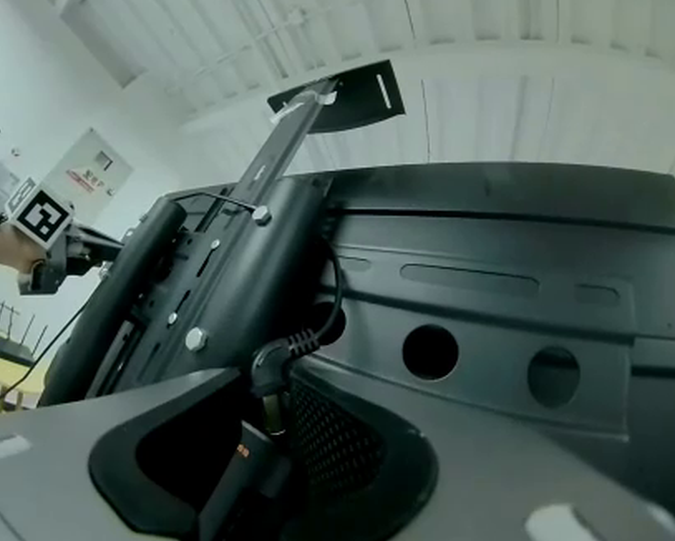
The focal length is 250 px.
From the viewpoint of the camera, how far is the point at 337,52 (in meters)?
1.16

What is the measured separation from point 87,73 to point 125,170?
870 millimetres

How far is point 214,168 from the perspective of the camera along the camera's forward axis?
222.0 cm

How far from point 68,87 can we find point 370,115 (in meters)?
2.18

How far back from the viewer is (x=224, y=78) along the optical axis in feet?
4.56

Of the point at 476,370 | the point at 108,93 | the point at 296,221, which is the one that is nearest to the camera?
the point at 476,370

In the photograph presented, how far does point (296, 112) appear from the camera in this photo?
332 millimetres

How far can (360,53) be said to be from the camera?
3.774 ft

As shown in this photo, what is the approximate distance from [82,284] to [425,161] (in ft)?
8.70

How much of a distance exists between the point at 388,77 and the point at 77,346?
581 mm

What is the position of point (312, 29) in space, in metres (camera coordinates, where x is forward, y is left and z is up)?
(1.043, 0.049, 1.324)

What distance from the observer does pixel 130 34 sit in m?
0.98

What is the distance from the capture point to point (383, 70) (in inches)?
13.46

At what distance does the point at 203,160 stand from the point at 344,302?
252.0 cm

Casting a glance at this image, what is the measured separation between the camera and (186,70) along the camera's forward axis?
52.13 inches

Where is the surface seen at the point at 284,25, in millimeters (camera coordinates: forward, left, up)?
(1030, 206, 1382)

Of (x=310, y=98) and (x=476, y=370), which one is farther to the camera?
(x=310, y=98)

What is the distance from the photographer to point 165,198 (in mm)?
266

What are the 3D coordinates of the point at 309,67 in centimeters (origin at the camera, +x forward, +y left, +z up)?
(126.7, 10.4, 124.4)

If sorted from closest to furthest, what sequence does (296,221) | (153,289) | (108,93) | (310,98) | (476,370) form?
(476,370) < (296,221) < (153,289) < (310,98) < (108,93)

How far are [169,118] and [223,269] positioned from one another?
7.579ft

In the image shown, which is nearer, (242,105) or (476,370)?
(476,370)
